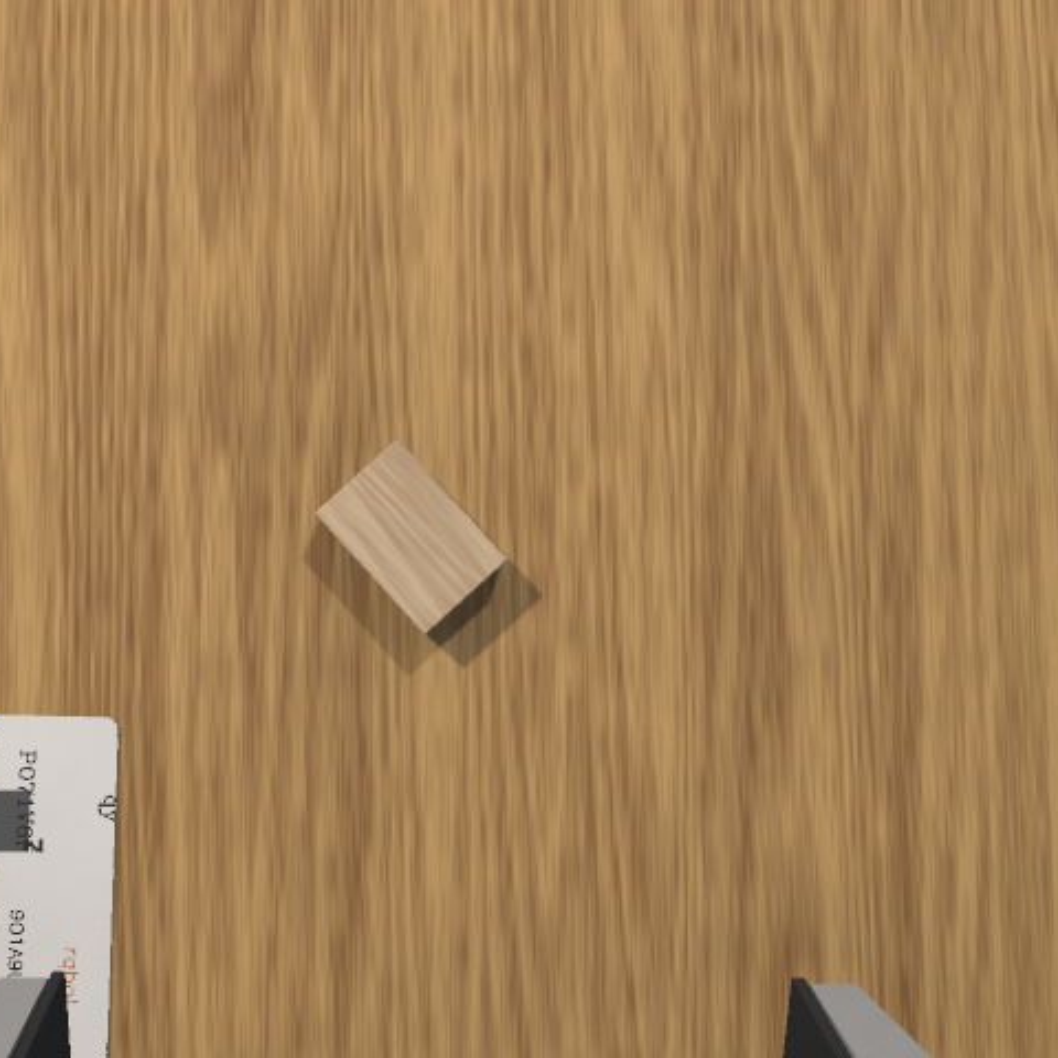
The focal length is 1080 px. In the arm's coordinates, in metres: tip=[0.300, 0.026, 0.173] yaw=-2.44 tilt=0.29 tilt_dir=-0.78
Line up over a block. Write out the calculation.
Block: at (411, 536)
Going straight down, the gripper lands at: (420, 816)
Offset right in the image: about -0.003 m
Offset up in the image: about 0.066 m
Image right, in the arm's axes = (cos(yaw), sin(yaw)) = (cos(-2.44), sin(-2.44)) = (-0.764, -0.645)
Image up, in the arm's axes = (-sin(yaw), cos(yaw)) = (0.645, -0.764)
Move = offset right * image right + offset up * image up = -0.003 * (-0.764, -0.645) + 0.066 * (0.645, -0.764) = (0.045, -0.048) m
Target = tip + move = (0.300, 0.026) + (0.045, -0.048) = (0.345, -0.022) m
Distance to move = sqrt(0.045^2 + (-0.048)^2) = 0.066 m
Lined up before moving (within 0.02 m)? 0.066 >= 0.02, so no
